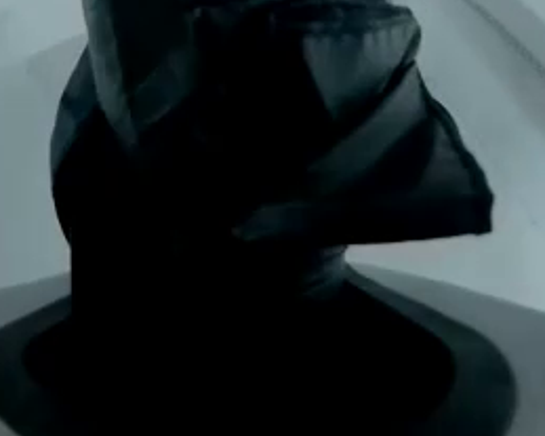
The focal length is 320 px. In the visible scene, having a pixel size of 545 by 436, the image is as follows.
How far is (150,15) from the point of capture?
6.0 centimetres

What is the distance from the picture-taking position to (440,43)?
7.51 inches

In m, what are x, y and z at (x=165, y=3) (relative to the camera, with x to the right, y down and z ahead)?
(-0.025, -0.048, 0.059)

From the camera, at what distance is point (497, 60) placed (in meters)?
0.15

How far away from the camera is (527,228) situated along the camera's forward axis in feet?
0.62

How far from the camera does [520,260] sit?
0.19 metres

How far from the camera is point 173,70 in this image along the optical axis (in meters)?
0.06

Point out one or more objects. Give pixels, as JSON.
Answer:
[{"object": "umbrella", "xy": [240, 106]}]

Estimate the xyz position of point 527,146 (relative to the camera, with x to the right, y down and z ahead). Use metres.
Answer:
(0.152, -0.032, 0.162)

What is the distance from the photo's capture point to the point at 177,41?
0.201ft

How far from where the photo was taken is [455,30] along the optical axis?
0.559ft
